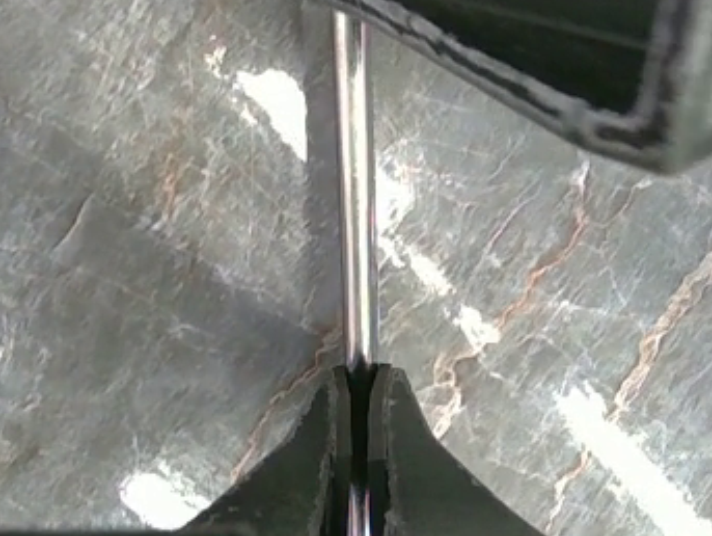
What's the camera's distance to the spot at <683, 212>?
171 millimeters
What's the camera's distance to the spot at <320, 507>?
86 millimeters
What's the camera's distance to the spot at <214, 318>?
145 millimeters
